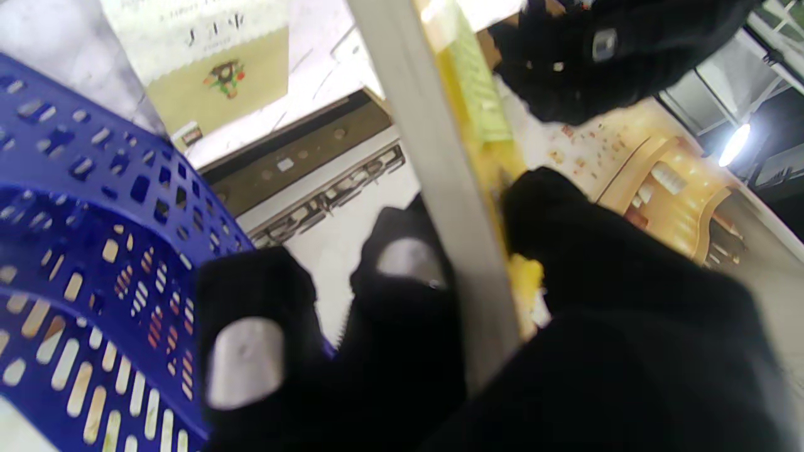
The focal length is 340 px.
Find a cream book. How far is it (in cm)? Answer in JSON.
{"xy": [205, 46], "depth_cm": 28.4}
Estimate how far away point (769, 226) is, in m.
0.72
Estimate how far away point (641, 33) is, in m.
0.21
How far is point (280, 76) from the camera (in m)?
0.37
